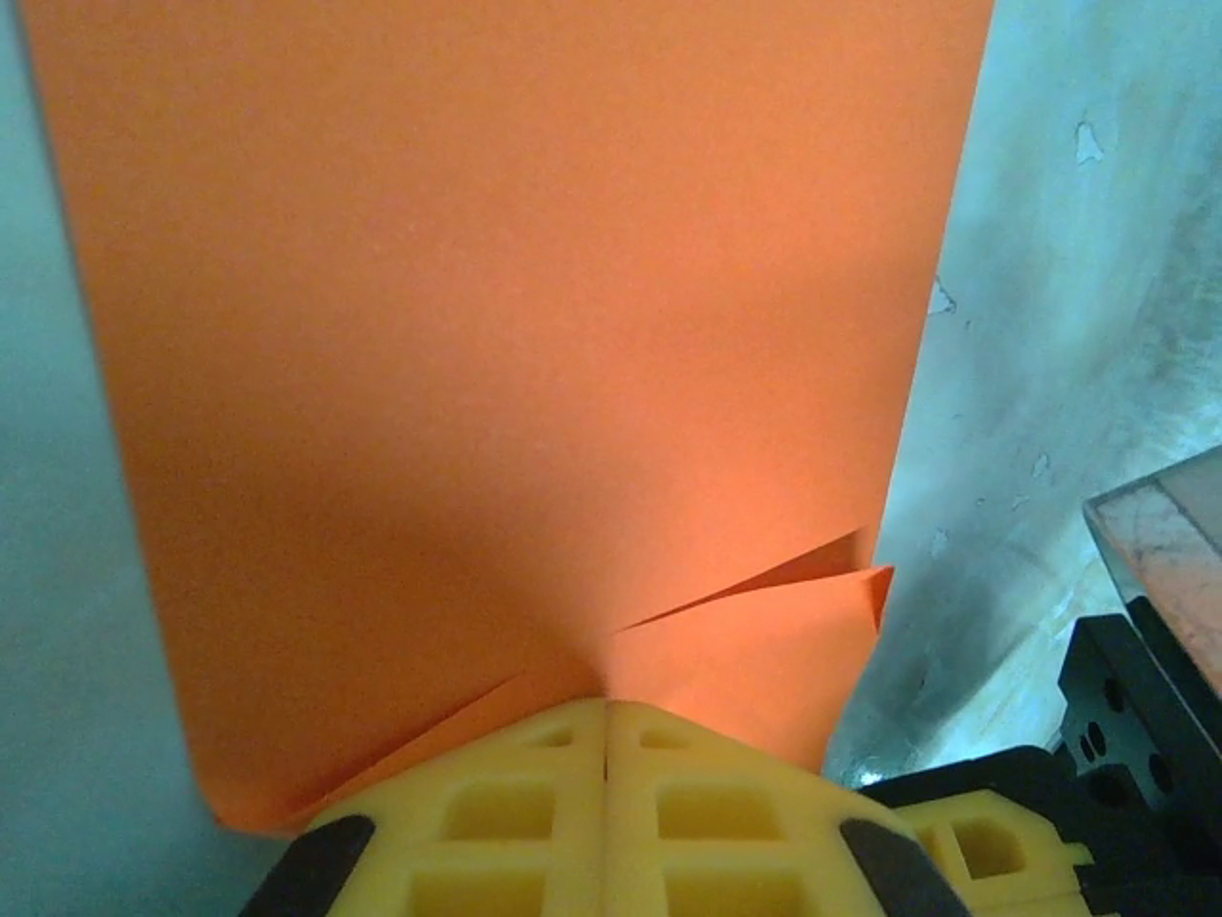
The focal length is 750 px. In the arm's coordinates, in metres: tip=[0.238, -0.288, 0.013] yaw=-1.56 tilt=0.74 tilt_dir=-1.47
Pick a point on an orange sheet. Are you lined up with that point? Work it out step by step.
Orange sheet: at (506, 314)
Spot straight below the gripper: (595, 731)
Offset right in the picture ~ -0.010 m
Offset up in the picture ~ 0.054 m
Picture right, in the arm's axes = (cos(yaw), sin(yaw)) = (cos(-1.56), sin(-1.56)) = (0.011, -1.000)
Picture up, in the arm's axes = (-sin(yaw), cos(yaw)) = (1.000, 0.011)
Move = offset right * picture right + offset up * picture up = -0.010 * (0.011, -1.000) + 0.054 * (1.000, 0.011) = (0.054, 0.011) m
New position = tip + move = (0.238, -0.288) + (0.054, 0.011) = (0.292, -0.277) m
Length of the move = sqrt(0.054**2 + 0.011**2) = 0.055 m
Lined up (within 0.02 m)? 0.055 >= 0.02, so no
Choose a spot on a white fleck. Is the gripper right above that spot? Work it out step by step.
White fleck: at (1089, 148)
Spot straight below the gripper: (595, 731)
Offset right in the picture ~ 0.118 m
Offset up in the picture ~ 0.069 m
Picture right, in the arm's axes = (cos(yaw), sin(yaw)) = (cos(-1.56), sin(-1.56)) = (0.011, -1.000)
Picture up, in the arm's axes = (-sin(yaw), cos(yaw)) = (1.000, 0.011)
Move = offset right * picture right + offset up * picture up = 0.118 * (0.011, -1.000) + 0.069 * (1.000, 0.011) = (0.070, -0.117) m
New position = tip + move = (0.238, -0.288) + (0.070, -0.117) = (0.308, -0.405) m
Length of the move = sqrt(0.070**2 + (-0.117)**2) = 0.136 m
Lined up (within 0.02 m)? 0.136 >= 0.02, so no
